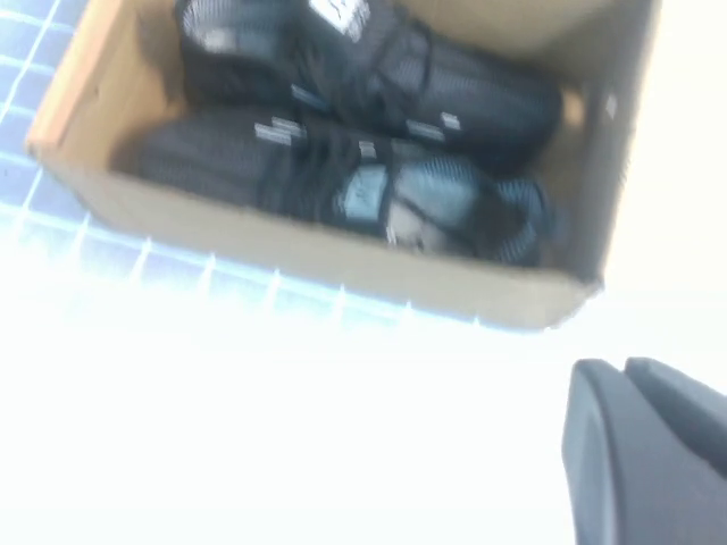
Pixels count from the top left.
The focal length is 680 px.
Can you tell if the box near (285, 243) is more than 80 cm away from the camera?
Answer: no
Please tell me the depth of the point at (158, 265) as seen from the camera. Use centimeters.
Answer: 48.8 cm
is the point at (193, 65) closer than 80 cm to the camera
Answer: yes
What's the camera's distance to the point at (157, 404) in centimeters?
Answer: 45.9 cm
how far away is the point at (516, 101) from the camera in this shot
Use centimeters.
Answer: 46.0 cm
